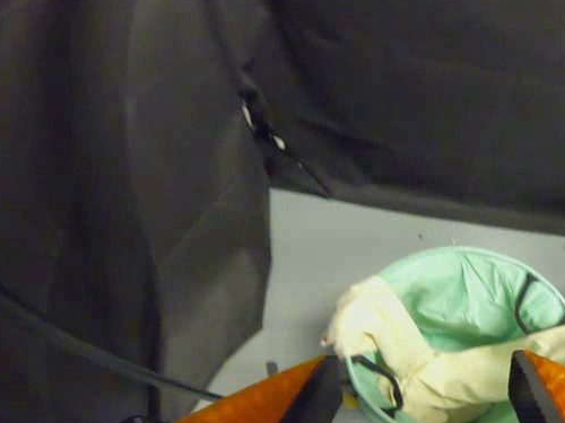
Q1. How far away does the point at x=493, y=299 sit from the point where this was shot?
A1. 0.588 metres

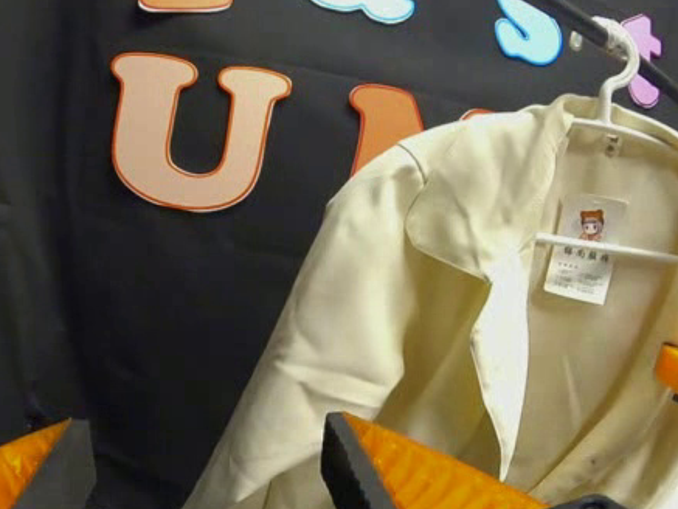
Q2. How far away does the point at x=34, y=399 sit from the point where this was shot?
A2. 0.916 metres

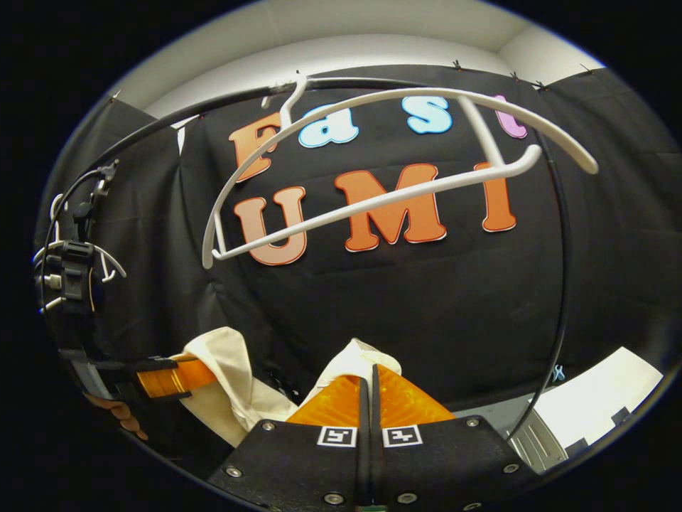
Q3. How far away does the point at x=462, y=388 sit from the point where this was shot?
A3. 0.737 metres

